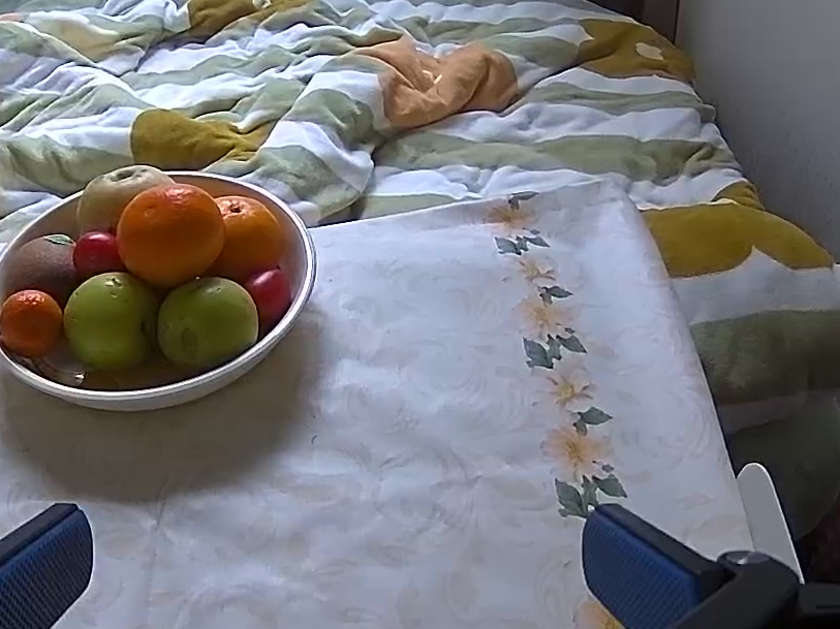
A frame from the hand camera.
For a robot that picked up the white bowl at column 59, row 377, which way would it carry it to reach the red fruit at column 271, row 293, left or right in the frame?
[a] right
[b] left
a
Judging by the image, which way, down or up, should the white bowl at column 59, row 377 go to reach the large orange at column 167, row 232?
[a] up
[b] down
a
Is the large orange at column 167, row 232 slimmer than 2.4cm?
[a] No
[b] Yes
a
